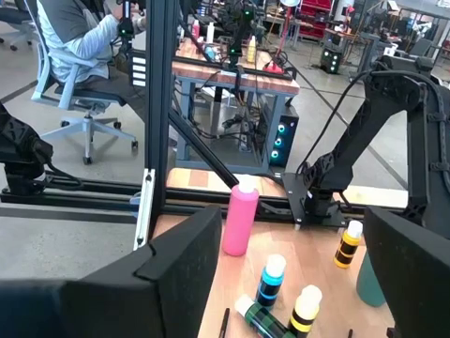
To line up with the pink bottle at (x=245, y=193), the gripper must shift left.
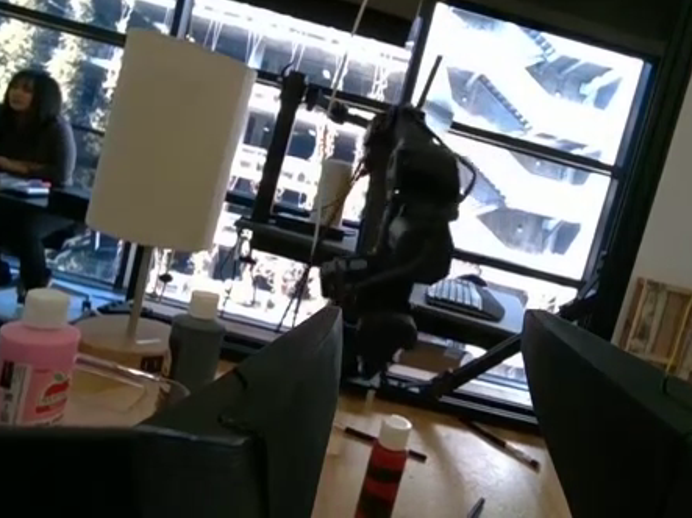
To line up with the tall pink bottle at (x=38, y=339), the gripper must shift left.
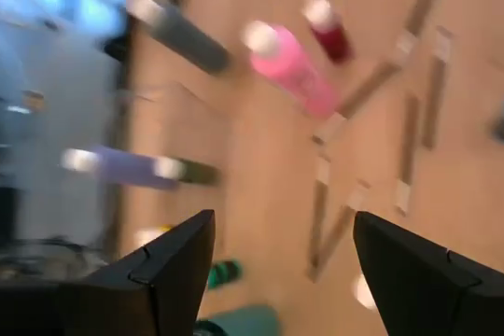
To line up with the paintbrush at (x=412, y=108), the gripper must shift right.
